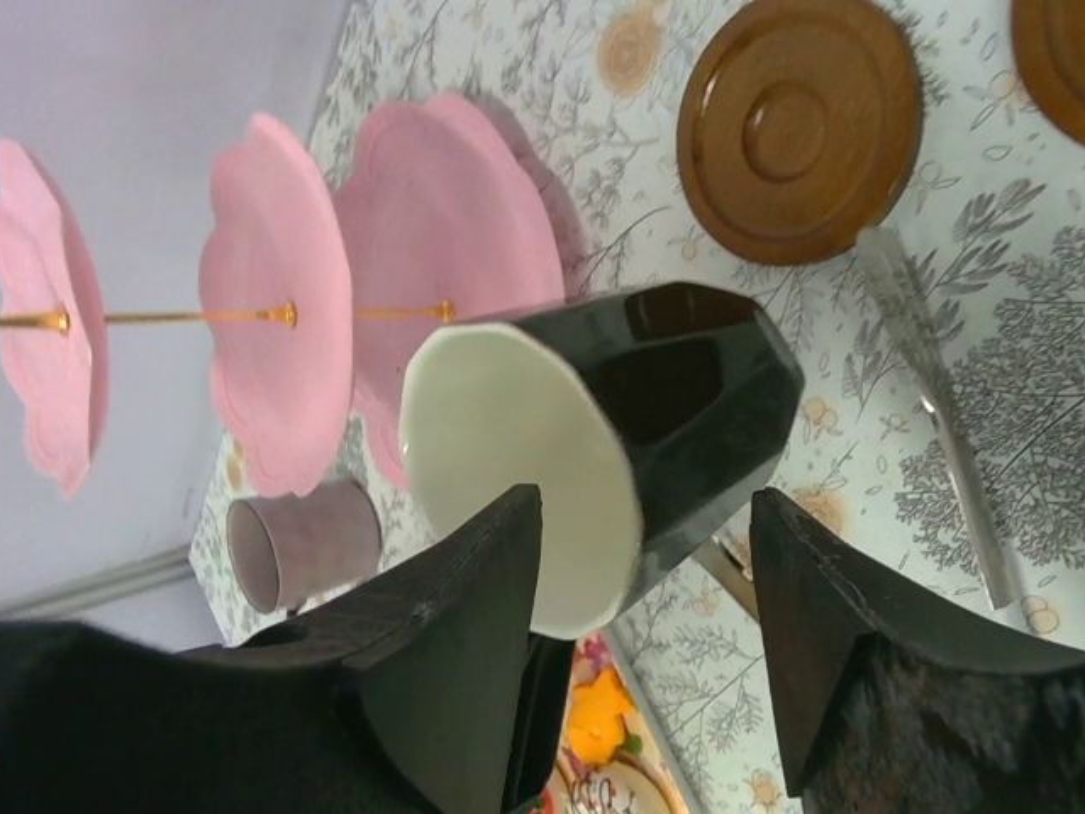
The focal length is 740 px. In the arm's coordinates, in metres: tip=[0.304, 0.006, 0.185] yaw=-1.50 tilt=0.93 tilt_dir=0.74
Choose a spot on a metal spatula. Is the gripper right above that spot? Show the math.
Metal spatula: pixel (897, 292)
Going straight down, the gripper lands at: (945, 392)
Gap right in the image ≈ -0.018 m
Gap up in the image ≈ 0.038 m
Image right, in the arm's axes = (cos(yaw), sin(yaw)) = (cos(-1.50), sin(-1.50)) = (0.071, -0.997)
Image up, in the arm's axes = (-sin(yaw), cos(yaw)) = (0.997, 0.071)
Move = gap right * image right + gap up * image up = -0.018 * (0.071, -0.997) + 0.038 * (0.997, 0.071) = (0.037, 0.021) m
New position = tip + move = (0.304, 0.006) + (0.037, 0.021) = (0.341, 0.027) m
Distance to move = sqrt(0.037^2 + 0.021^2) = 0.043 m
Lined up (within 0.02 m)? 0.043 >= 0.02, so no
